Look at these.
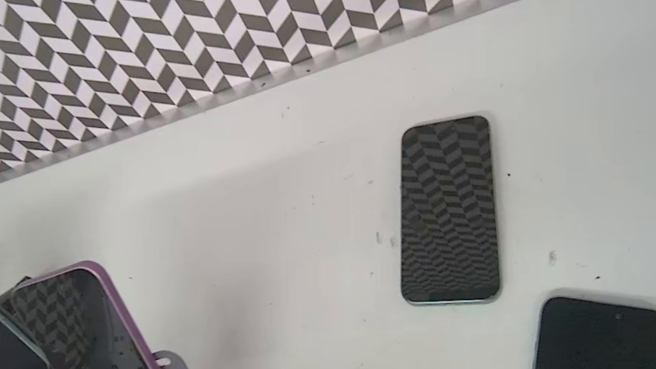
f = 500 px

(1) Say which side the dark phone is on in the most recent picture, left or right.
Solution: Right.
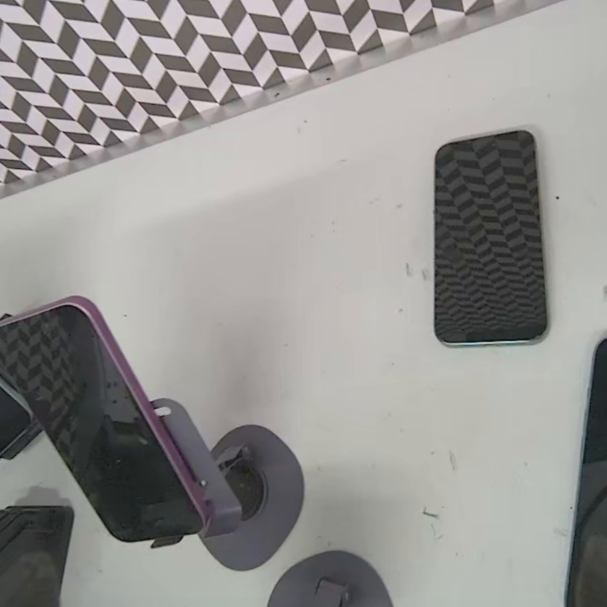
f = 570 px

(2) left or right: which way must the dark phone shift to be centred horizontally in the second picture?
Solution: Left.
